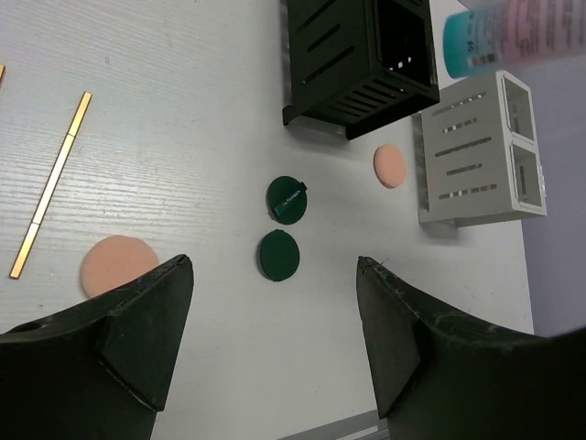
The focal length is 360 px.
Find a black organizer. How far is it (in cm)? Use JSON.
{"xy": [363, 54], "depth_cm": 31.2}
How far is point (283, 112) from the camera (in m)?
0.407
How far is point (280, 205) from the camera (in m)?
0.379
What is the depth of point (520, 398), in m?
0.049
